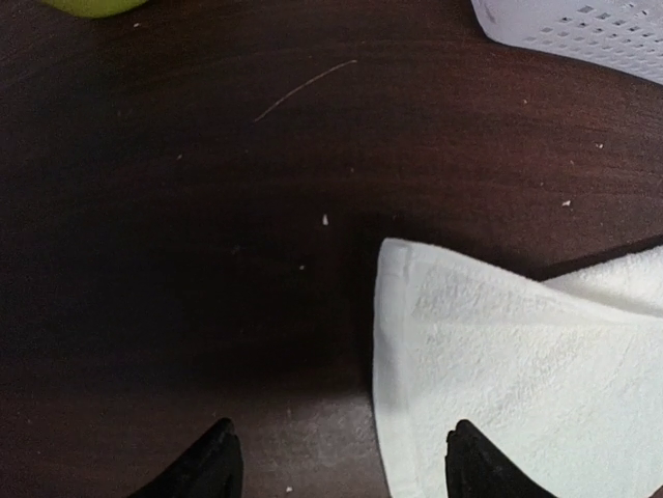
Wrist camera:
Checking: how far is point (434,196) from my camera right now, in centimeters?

It's roughly 14.6 cm from the lens.

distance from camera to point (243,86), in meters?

Somewhere near 0.142 m.

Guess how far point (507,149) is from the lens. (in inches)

5.8 in, roughly.

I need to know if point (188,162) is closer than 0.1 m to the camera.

no

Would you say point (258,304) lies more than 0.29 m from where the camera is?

no

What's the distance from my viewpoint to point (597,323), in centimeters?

Around 14.7 cm.

